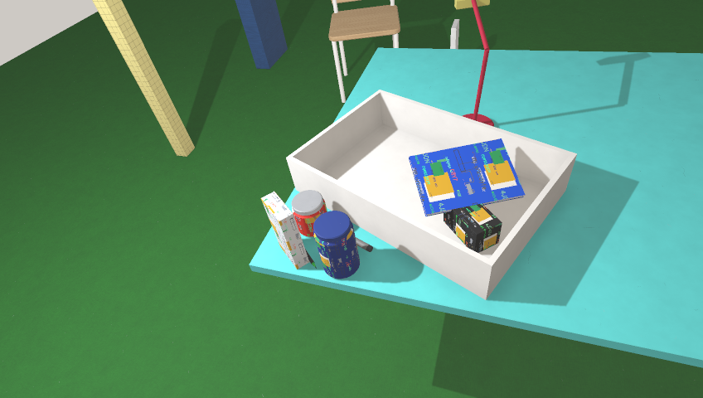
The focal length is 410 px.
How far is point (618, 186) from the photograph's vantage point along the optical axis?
1036 mm

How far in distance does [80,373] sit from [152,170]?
4.185 feet

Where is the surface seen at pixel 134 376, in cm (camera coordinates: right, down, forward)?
(-84.1, 68.7, 159.6)

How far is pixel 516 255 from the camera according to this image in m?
0.919

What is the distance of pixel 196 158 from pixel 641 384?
95.79 inches

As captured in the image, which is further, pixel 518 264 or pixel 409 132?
pixel 409 132

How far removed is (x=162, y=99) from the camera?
2.350 meters

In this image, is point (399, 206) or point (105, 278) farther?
point (105, 278)

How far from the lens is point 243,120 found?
2826 mm

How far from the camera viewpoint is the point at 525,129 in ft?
4.091

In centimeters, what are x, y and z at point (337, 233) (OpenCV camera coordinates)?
(-2.8, 7.1, 85.4)

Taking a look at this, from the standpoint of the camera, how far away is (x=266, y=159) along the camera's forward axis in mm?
2475

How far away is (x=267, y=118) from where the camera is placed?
280.0 centimetres

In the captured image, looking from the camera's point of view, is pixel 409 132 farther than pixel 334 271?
Yes

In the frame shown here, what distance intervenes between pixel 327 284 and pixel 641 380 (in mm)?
1147

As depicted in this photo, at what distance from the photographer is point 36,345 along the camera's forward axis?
69.10 inches

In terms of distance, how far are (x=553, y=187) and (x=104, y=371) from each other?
5.726 feet

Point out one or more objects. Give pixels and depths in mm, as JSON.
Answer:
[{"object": "jar", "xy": [336, 244], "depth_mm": 858}, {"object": "box", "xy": [474, 226], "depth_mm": 909}]
